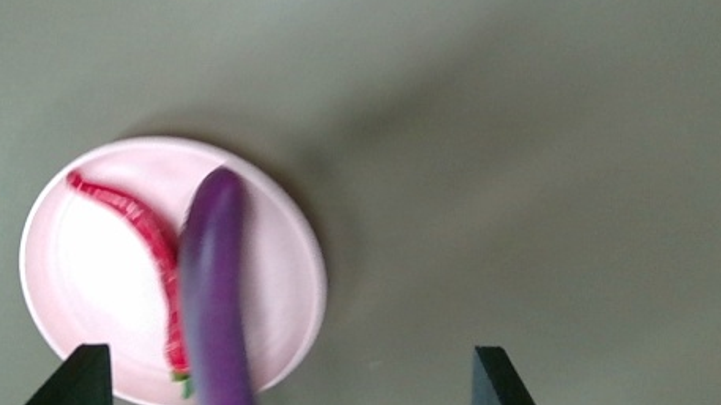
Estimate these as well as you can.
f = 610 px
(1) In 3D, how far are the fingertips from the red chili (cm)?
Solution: about 26.2 cm
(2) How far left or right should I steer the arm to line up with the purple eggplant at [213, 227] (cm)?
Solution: left: 6.2 cm
